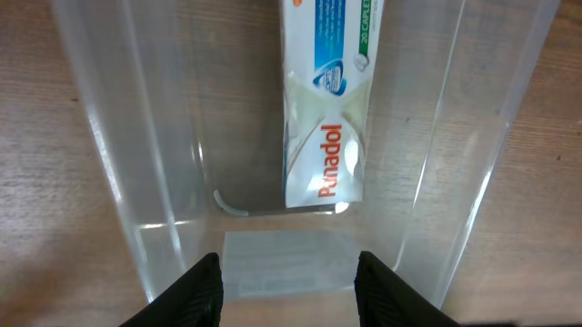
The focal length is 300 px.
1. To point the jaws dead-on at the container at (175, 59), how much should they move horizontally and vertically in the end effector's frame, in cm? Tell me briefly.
The move is 6.7 centimeters left and 5.2 centimeters up.
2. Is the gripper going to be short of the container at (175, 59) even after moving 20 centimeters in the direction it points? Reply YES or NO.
NO
